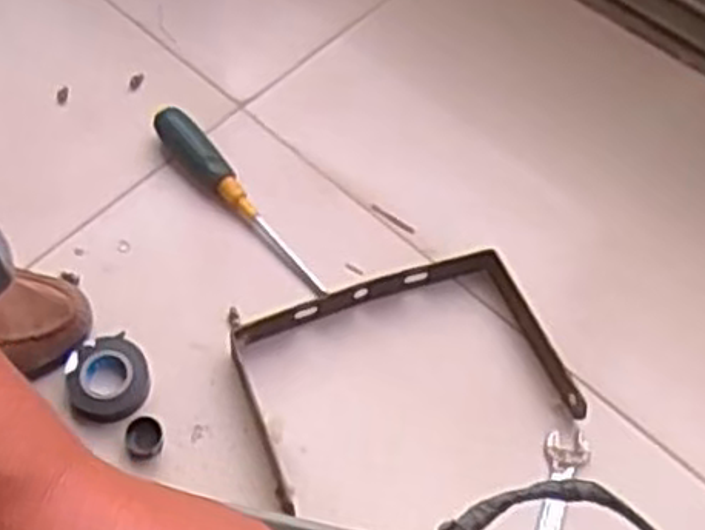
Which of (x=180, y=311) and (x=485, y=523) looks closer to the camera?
(x=485, y=523)

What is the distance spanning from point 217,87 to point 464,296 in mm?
293

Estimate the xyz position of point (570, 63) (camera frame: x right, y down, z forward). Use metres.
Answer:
(0.190, -0.178, 0.890)

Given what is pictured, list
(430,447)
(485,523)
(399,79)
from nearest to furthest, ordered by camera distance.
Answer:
(485,523), (430,447), (399,79)

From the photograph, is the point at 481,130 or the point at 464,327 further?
the point at 481,130

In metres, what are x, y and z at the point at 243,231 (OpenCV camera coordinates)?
(-0.089, -0.027, 0.798)

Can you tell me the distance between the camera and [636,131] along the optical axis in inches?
33.78

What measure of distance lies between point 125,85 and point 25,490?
65.8cm

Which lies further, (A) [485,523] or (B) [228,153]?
(B) [228,153]

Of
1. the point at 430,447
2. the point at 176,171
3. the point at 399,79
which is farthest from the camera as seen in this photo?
the point at 399,79

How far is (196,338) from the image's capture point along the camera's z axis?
2.453ft

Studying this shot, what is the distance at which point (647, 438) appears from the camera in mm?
722

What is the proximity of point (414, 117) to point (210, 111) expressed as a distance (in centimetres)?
18.2

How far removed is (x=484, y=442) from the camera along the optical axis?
720 mm

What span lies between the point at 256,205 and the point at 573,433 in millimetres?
304

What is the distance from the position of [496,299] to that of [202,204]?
0.25 meters

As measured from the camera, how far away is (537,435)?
724 millimetres

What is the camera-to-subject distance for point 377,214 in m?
0.81

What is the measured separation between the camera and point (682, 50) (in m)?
0.89

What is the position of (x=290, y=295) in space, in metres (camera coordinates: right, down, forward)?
(-0.049, 0.023, 0.760)

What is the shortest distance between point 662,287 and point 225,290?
332 millimetres

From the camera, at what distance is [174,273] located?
777mm

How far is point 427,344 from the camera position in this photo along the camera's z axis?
75.7 centimetres
